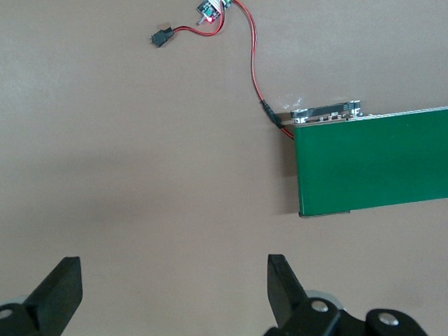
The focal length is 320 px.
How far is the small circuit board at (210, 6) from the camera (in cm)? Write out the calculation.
Real span ≈ 3.3 cm
Opposite edges: (204, 0), (219, 15)
Span in pixels = √((219 − 204)² + (15 − 0)²) = 21 px
Distance = focal length × real span ÷ span in pixels = 320 × 3.3 ÷ 21 = 50.3 cm
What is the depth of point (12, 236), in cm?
60.0
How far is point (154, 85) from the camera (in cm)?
55.3
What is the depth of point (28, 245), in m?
0.603
